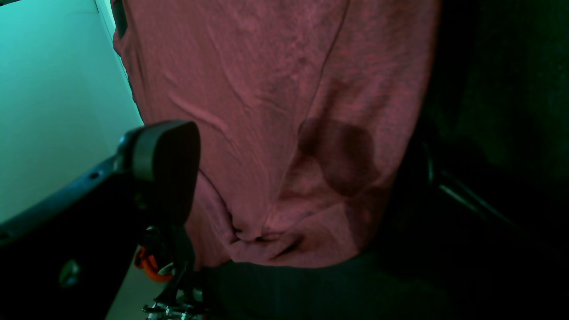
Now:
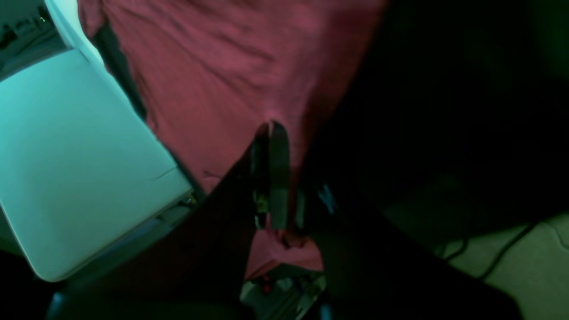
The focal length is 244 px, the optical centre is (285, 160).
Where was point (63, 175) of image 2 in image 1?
[14, 127]
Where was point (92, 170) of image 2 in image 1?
[52, 130]
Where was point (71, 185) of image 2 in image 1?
[20, 140]
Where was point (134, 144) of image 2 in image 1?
[112, 116]
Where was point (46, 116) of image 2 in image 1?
[19, 53]
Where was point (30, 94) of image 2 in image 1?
[9, 22]
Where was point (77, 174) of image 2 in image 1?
[32, 130]
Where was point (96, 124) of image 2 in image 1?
[75, 80]
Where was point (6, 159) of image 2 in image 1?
out of view
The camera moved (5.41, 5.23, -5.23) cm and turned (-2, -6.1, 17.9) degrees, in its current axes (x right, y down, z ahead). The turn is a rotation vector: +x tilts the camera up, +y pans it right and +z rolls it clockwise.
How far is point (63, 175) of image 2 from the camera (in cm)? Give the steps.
In image 1: (14, 127)
Lens distortion: too large to triangulate
Estimated depth ≈ 73.1 cm
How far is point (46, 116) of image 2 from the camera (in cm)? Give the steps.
In image 1: (19, 53)
Lens distortion: too large to triangulate
Estimated depth ≈ 79.6 cm
